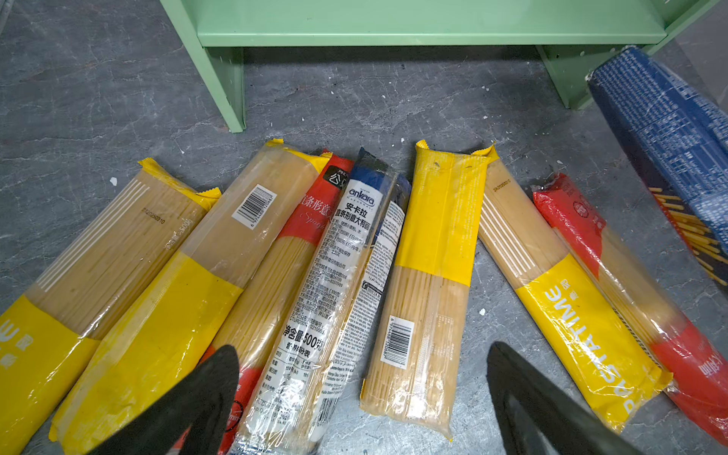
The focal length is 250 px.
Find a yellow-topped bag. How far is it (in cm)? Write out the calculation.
Position in the image: (152, 348)
Endpoints: (159, 273), (220, 324)
Span in the image = √((220 − 159)² + (324 − 273)²) = 80 px
Real span ≈ 6.7 cm
Depth = focal length × real span ÷ span in the image = 250 × 6.7 ÷ 80 = 20.9 cm
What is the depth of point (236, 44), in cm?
20.6
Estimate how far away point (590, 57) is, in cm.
36.5
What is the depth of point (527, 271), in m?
0.284
